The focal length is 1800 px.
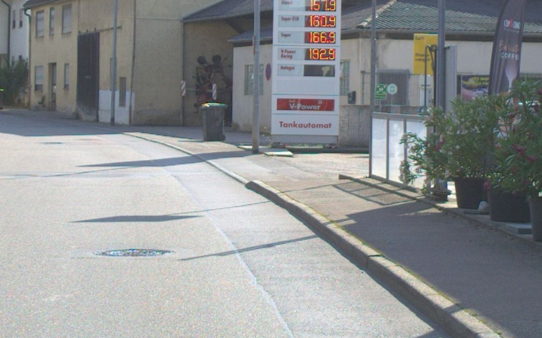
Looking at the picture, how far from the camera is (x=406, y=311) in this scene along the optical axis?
12610 mm

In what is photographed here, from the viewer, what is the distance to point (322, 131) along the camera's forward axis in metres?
45.0

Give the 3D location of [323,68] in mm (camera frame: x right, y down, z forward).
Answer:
(1306, -2478, 44839)

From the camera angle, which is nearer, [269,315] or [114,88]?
[269,315]

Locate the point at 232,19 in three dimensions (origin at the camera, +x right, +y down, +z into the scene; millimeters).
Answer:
(-1539, -6015, 72399)

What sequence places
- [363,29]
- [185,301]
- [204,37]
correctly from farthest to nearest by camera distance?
[204,37], [363,29], [185,301]

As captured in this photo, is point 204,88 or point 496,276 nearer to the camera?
point 496,276

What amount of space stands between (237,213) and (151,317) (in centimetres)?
1002

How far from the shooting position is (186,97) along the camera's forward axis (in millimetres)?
72034

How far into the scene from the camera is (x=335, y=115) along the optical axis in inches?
1767

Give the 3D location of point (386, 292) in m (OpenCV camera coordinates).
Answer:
(0.88, 0.93, 13.73)

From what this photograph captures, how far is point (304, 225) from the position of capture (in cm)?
2023

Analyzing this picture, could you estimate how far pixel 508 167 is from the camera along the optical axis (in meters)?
18.6

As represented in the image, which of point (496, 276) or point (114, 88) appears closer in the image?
point (496, 276)

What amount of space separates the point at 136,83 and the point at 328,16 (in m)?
30.0

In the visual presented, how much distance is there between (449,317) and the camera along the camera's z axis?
1193cm

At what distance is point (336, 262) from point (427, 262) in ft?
4.33

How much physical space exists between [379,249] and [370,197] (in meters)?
7.08

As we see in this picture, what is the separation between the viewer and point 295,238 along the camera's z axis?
60.9ft

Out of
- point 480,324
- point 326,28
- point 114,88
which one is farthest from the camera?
point 114,88

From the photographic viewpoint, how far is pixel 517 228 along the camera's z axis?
17.8 meters

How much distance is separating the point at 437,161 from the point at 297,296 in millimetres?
7406

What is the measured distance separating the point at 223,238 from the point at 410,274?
467 centimetres
